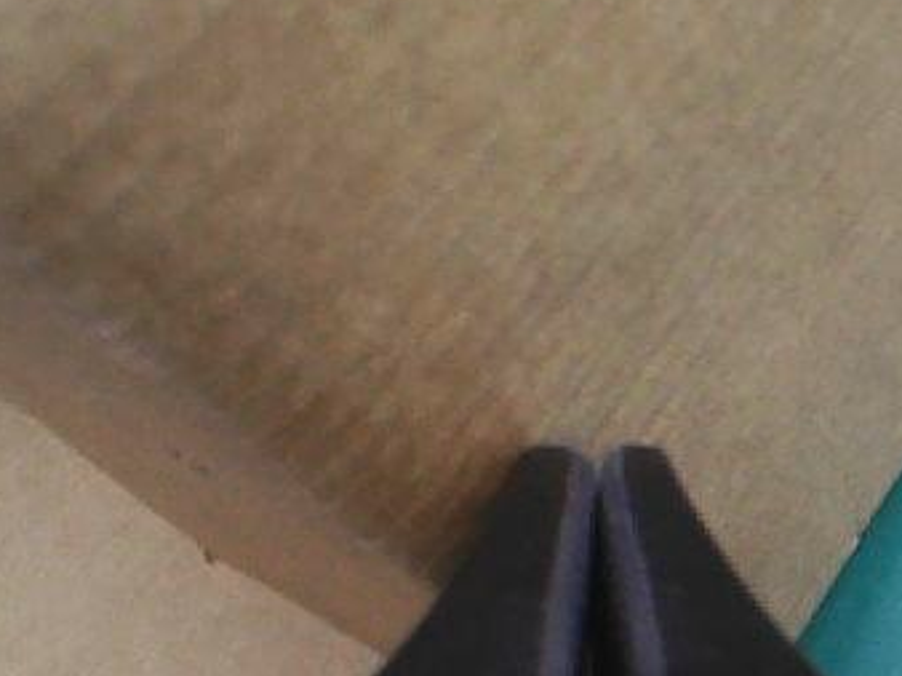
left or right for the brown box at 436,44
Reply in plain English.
Pretty sure it's left.

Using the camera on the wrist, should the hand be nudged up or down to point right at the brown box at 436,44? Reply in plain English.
Shift up, then it points at the brown box at 436,44.

